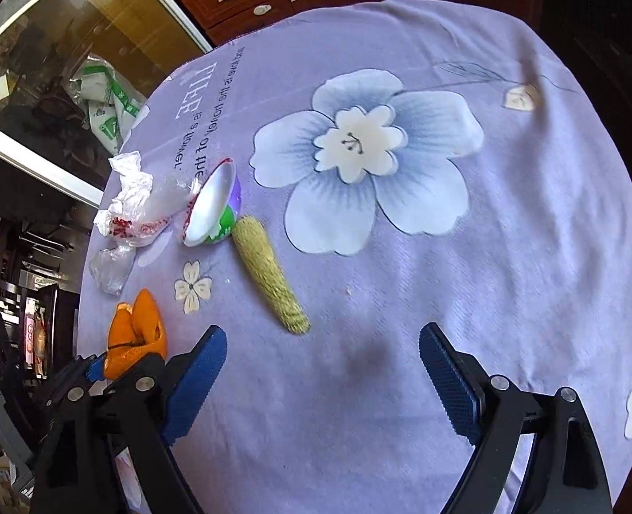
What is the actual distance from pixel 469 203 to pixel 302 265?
0.349ft

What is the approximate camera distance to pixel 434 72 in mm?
172

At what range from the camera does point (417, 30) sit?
0.19m

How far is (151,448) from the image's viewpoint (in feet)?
0.14

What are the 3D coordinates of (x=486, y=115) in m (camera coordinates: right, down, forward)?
(0.119, -0.099, 0.146)

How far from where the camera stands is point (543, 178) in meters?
0.12

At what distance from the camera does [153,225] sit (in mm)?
201

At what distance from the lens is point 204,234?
6.41 inches

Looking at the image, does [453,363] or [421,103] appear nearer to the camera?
[453,363]

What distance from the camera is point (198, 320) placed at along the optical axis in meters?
0.18

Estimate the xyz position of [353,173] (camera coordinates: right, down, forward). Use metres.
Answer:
(0.024, -0.054, 0.170)

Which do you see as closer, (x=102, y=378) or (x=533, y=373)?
(x=533, y=373)

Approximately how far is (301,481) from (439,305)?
0.441 ft

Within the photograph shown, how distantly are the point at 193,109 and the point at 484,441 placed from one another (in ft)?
1.20

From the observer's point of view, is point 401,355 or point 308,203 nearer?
point 401,355

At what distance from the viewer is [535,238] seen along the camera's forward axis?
0.12m

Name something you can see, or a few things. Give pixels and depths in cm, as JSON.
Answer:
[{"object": "orange peel", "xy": [137, 329], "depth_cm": 17.7}]

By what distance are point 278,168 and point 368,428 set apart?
0.18 m
